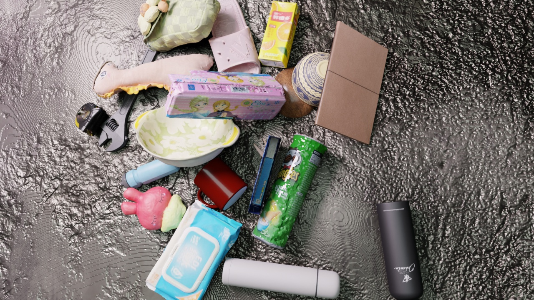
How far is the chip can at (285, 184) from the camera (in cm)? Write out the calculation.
Opposite edges: (312, 138), (266, 244)
Real size parallel to the image plane: about 22.9 cm
Size in pixels = sqrt((312 - 266)^2 + (244 - 138)^2) = 116 px
Focal length: about 380 px
Distance = focal length * real size / size in pixels = 380 * 22.9 / 116 = 75.0 cm
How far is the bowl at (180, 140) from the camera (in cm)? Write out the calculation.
Opposite edges: (134, 122), (235, 141)
Real size parallel to the image plane: about 21.0 cm
Size in pixels = sqrt((235 - 134)^2 + (141 - 122)^2) = 103 px
Distance = focal length * real size / size in pixels = 380 * 21.0 / 103 = 77.5 cm
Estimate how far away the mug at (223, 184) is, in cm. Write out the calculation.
Opposite edges: (200, 170), (234, 202)
Real size parallel to the image plane: about 9.6 cm
Size in pixels = sqrt((234 - 200)^2 + (202 - 170)^2) = 47 px
Distance = focal length * real size / size in pixels = 380 * 9.6 / 47 = 77.6 cm
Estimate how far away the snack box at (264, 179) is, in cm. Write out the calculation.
Opposite edges: (274, 136), (253, 213)
Real size parallel to the image plane: about 15.7 cm
Size in pixels = sqrt((274 - 253)^2 + (213 - 136)^2) = 80 px
Distance = focal length * real size / size in pixels = 380 * 15.7 / 80 = 74.6 cm
